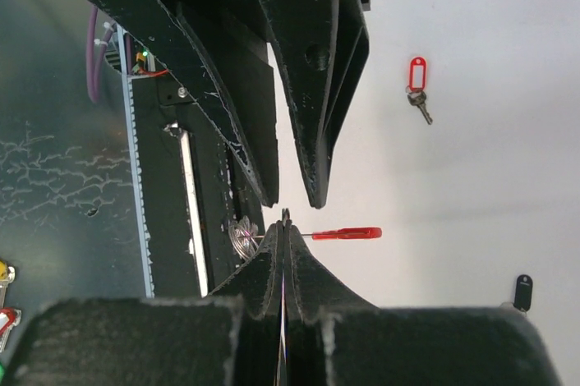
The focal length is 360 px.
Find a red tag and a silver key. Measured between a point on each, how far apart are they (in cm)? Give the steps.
Red tag: at (418, 65), depth ≈ 49.6 cm
Silver key: at (416, 96), depth ≈ 49.8 cm
Gap across the image ≈ 4.4 cm
Depth gap = 49.8 − 49.6 = 0.2 cm
Distance = √(gap across the image² + depth gap²) = √(4.4² + 0.2²) = 4.4 cm
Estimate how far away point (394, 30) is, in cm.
51.3
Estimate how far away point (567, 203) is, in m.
0.48
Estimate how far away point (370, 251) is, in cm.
47.1
